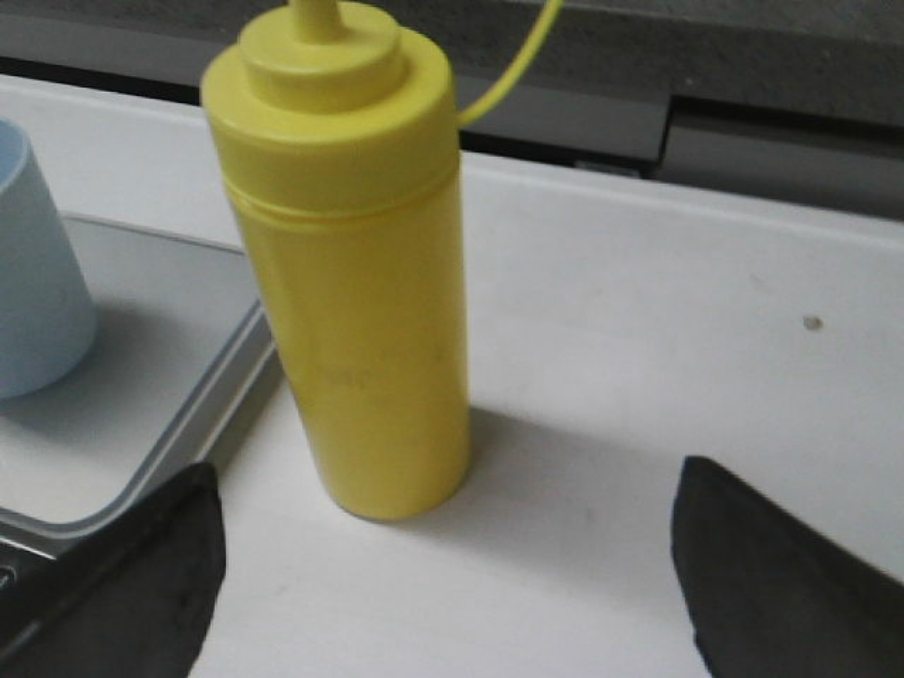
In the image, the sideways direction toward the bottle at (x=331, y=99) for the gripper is left.
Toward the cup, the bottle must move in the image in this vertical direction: down.
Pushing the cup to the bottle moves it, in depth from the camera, closer
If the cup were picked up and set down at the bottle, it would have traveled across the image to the right.
